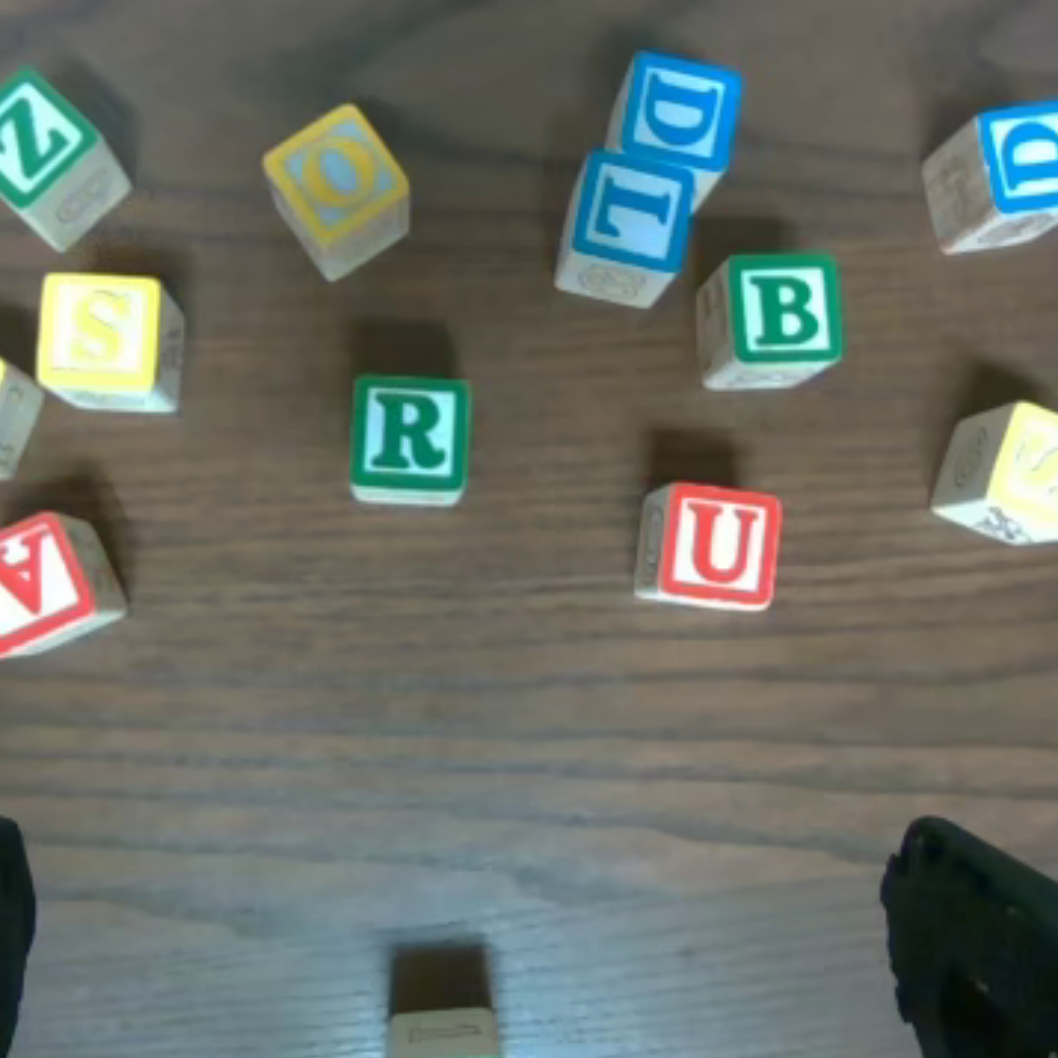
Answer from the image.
Q: If the column index for the green-topped cube at (407,410) were accidentally copied from the yellow-edged cube at (1026,460), would it be too small or too large, with columns numbered left to right? Format: JSON
A: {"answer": "too large"}
Q: Slicing the image top to bottom at a point between the green-topped cube at (407,410) and the yellow-edged cube at (1026,460), would the green-topped cube at (407,410) be in the right or left half? Format: JSON
A: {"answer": "left"}
